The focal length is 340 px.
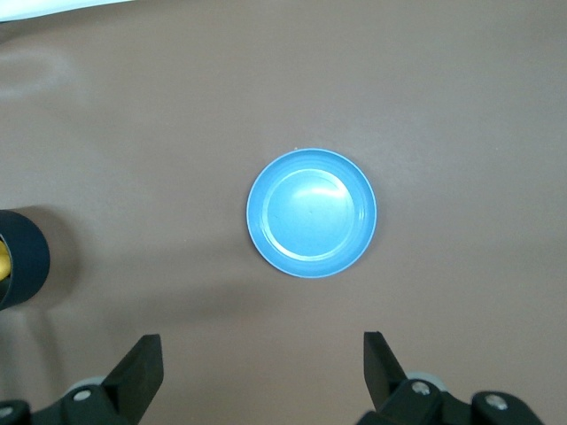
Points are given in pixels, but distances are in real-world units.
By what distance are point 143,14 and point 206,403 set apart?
632mm

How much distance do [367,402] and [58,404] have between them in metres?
0.554

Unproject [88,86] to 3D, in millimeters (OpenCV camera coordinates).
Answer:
(-316, -205, 544)

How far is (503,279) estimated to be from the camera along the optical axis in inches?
21.06

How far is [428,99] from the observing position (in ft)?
1.737

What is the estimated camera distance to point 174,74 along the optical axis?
1.770 feet

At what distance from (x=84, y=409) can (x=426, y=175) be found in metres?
0.534

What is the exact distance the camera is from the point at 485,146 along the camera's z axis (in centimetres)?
52.9

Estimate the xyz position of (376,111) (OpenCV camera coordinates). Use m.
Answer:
(0.142, -0.161, 0.534)

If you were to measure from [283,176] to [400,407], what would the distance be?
18.21 inches

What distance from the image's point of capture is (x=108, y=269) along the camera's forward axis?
0.556 meters

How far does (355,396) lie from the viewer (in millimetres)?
548

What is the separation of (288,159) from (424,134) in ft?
0.711

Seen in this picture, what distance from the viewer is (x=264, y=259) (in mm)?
548

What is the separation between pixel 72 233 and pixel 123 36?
327 millimetres

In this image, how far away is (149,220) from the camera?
0.552m

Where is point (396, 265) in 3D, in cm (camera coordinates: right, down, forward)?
(17.5, 8.1, 54.0)

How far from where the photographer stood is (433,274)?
539 millimetres
